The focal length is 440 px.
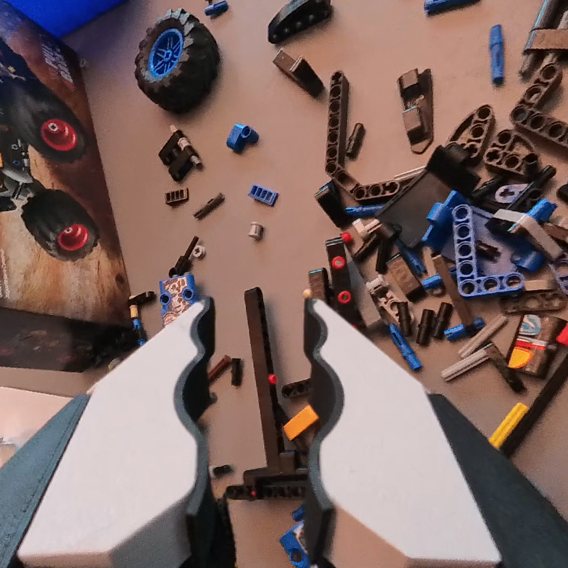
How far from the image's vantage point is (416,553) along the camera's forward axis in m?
0.06

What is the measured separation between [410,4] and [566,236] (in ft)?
0.47

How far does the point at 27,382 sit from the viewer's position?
35.6 cm

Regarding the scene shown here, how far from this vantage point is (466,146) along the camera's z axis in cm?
20.5

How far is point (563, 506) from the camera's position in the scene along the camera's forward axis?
161 mm

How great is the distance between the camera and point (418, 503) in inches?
2.62

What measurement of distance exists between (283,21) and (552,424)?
0.809 ft

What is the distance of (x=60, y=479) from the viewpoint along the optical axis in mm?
68

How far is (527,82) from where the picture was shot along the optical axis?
20.7 cm

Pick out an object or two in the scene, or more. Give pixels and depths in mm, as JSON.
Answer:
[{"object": "long black holed beam", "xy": [261, 371], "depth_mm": 223}]

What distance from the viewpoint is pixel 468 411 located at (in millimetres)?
185

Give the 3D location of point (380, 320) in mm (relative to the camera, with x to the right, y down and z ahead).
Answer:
(44, 19, 201)

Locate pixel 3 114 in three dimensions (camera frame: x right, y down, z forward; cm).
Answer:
(-17.9, -10.4, 28.7)

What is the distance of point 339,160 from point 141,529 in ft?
0.69
